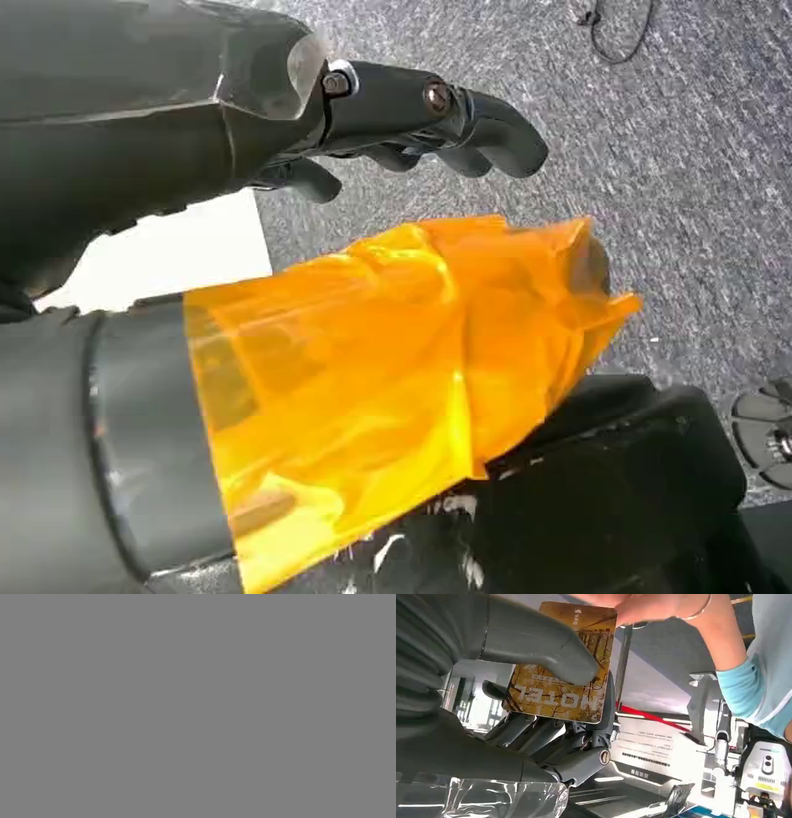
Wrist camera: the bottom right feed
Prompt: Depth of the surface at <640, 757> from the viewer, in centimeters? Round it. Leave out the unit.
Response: 714

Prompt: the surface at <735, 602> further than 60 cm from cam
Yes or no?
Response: yes

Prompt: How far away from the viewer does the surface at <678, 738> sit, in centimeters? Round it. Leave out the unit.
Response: 671

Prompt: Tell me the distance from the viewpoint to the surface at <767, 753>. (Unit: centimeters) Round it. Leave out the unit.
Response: 144

